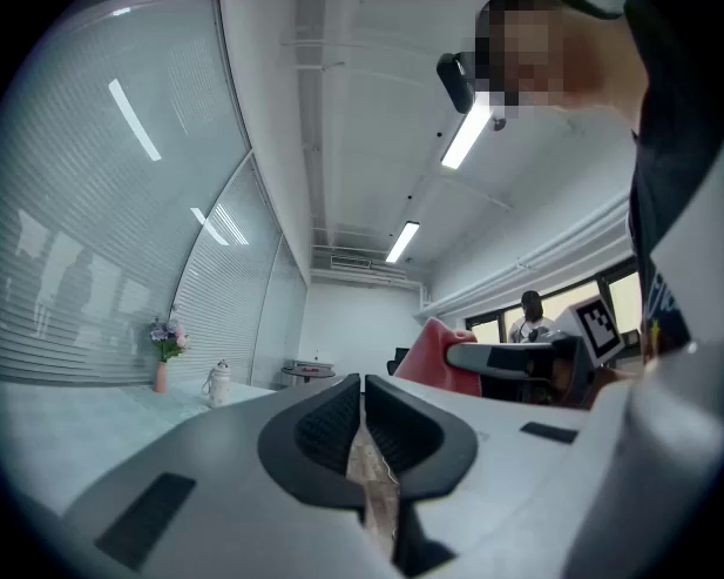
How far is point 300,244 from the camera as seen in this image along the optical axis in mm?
3076

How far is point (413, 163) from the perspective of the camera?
2138 mm

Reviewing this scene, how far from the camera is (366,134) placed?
182.1cm

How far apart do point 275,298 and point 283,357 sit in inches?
46.27

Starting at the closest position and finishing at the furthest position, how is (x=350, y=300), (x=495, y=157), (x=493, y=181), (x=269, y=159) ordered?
(x=269, y=159), (x=495, y=157), (x=493, y=181), (x=350, y=300)

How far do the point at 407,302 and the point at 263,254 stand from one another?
3820mm

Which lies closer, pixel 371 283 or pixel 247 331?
pixel 247 331

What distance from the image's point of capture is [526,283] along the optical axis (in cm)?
219.8

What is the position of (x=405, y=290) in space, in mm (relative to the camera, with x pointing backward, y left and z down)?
(-4806, -1201, 34)

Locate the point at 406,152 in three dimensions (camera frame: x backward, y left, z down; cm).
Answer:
(-198.7, -59.9, -185.1)

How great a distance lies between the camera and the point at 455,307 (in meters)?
3.686

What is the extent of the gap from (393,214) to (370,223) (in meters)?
0.528

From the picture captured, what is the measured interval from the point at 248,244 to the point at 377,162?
80.52 inches

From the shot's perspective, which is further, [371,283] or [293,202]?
[371,283]

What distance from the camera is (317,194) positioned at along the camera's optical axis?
2.904m

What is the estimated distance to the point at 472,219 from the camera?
282.5cm

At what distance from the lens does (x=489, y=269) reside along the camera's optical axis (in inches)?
105.51

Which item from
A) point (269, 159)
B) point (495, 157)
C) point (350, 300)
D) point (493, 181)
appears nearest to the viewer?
point (269, 159)

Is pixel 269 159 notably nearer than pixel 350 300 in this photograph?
Yes

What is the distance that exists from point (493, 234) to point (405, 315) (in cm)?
281.2

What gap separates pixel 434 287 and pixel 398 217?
207.2 cm

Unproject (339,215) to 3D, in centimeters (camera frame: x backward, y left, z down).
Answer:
(-329.7, 43.8, -145.2)

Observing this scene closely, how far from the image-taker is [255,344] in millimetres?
1736
